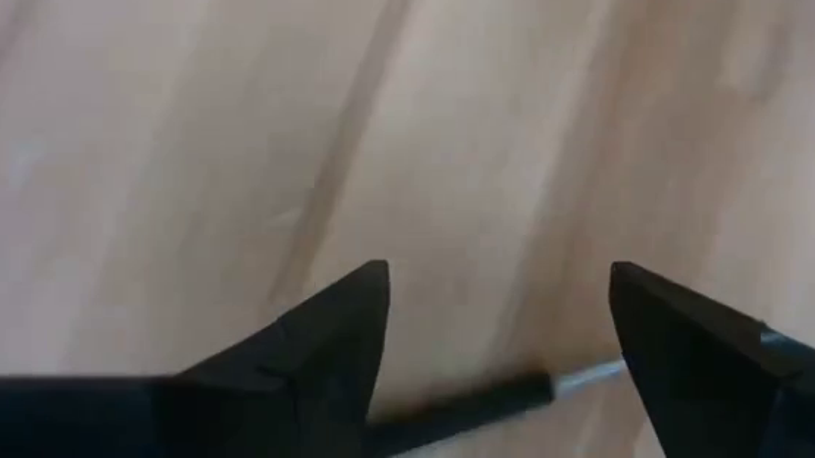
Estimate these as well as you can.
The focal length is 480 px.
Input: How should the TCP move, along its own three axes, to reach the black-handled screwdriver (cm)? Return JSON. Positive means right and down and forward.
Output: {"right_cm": -0.1, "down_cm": 3.7, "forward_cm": 0.0}
